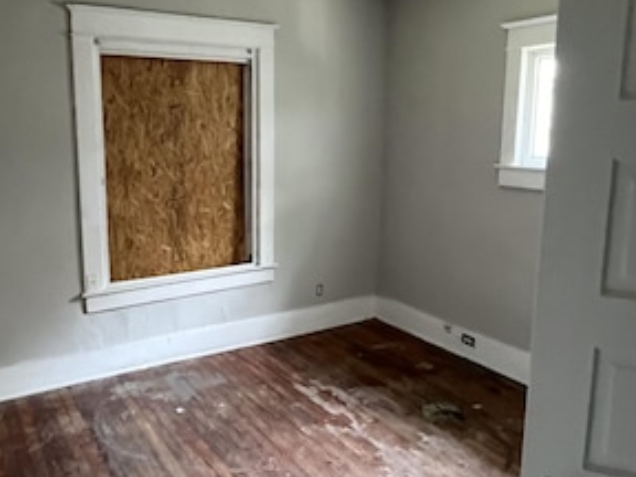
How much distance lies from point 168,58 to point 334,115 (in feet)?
4.07

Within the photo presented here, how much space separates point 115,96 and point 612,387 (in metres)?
2.89

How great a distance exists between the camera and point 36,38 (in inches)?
109

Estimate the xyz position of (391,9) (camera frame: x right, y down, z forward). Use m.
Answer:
(0.52, -1.65, 3.96)

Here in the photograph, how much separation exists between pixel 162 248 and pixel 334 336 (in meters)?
1.42

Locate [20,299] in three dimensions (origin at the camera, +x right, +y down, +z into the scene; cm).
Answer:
(-163, 32, 296)

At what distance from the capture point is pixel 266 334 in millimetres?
3920

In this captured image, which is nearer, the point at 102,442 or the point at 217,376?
the point at 102,442

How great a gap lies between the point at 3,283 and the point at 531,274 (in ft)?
9.55

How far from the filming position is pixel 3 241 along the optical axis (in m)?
2.86

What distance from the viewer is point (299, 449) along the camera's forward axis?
2673mm

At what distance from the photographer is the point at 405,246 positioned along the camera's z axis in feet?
13.5

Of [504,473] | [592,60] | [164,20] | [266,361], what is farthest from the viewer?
[266,361]

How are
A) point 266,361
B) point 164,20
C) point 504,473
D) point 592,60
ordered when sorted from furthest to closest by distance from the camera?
point 266,361 → point 164,20 → point 504,473 → point 592,60

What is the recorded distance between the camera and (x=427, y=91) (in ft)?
12.4

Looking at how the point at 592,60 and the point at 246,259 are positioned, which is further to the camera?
the point at 246,259

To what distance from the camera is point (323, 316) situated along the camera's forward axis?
4165 mm

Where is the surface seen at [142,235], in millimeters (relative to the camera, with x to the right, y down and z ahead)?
(-1084, -28, 3334)

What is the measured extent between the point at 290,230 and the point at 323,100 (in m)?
0.94

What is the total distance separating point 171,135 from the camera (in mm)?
3322

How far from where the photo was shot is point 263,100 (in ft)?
11.6

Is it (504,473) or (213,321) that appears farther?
(213,321)

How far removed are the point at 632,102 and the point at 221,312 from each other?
3115 mm
